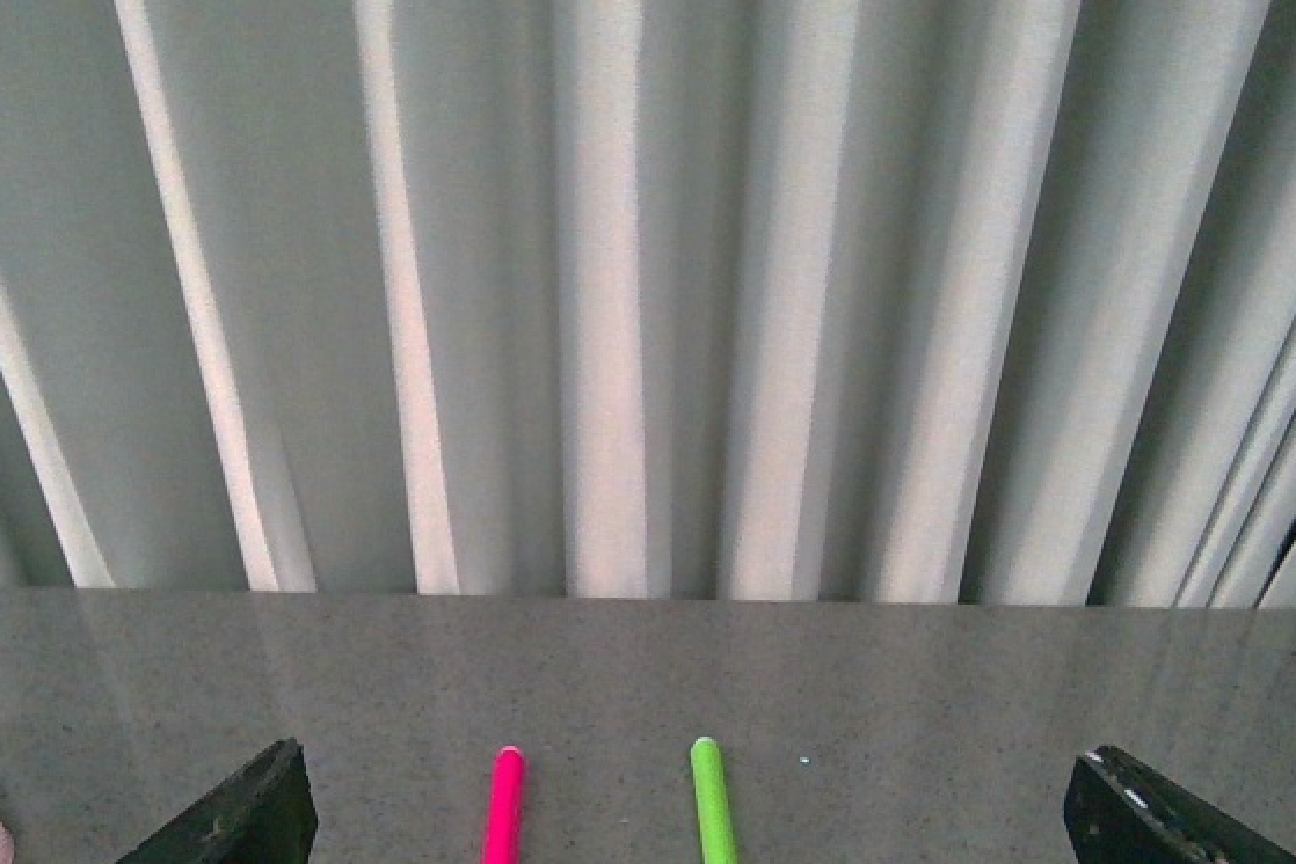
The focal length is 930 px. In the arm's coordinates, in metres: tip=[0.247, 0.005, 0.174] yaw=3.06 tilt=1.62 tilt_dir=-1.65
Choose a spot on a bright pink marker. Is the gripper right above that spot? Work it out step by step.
Bright pink marker: at (499, 844)
Going straight down, the gripper lands: below the picture
Gap right in the picture ≈ -0.064 m
Gap up in the picture ≈ 0.252 m
Picture right, in the arm's axes = (cos(yaw), sin(yaw)) = (cos(3.06), sin(3.06)) = (-0.997, 0.082)
Picture up, in the arm's axes = (-sin(yaw), cos(yaw)) = (-0.082, -0.997)
Move = gap right * picture right + gap up * picture up = -0.064 * (-0.997, 0.082) + 0.252 * (-0.082, -0.997) = (0.043, -0.256) m
New position = tip + move = (0.247, 0.005) + (0.043, -0.256) = (0.290, -0.251) m
Length of the move = sqrt(0.043^2 + (-0.256)^2) = 0.260 m
Lined up (within 0.02 m)? 0.260 >= 0.02, so no
